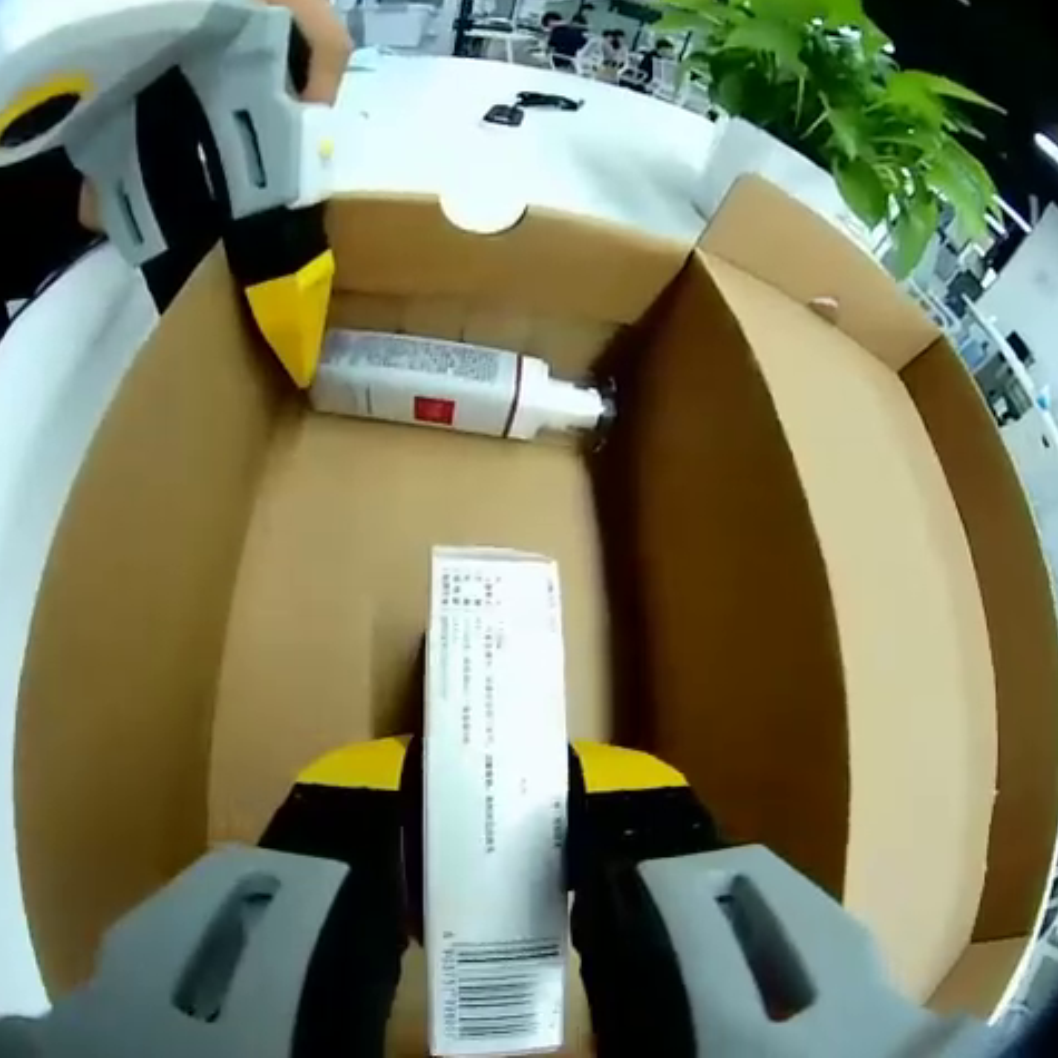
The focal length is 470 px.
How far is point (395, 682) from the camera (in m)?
0.150
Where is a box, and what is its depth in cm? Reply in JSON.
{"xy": [805, 589], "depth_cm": 8.6}
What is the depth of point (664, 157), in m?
0.474
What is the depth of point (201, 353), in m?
0.112
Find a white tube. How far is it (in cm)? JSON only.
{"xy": [375, 377], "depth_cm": 16.9}
